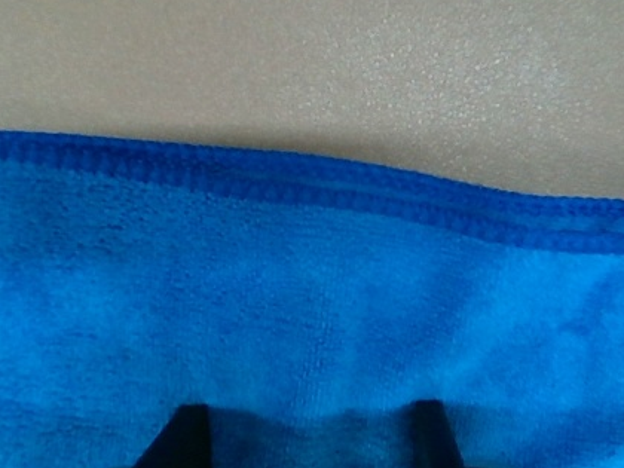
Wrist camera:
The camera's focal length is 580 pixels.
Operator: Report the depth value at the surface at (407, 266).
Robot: 13.6 cm.
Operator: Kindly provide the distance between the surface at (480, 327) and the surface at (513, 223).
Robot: 2.6 cm.
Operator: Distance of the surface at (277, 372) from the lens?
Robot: 14.1 cm.
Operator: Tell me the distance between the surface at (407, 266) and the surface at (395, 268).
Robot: 0.3 cm.
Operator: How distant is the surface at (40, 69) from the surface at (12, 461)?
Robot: 9.6 cm.
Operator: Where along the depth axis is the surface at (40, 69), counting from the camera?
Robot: 13.4 cm.
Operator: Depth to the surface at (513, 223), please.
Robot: 13.4 cm.
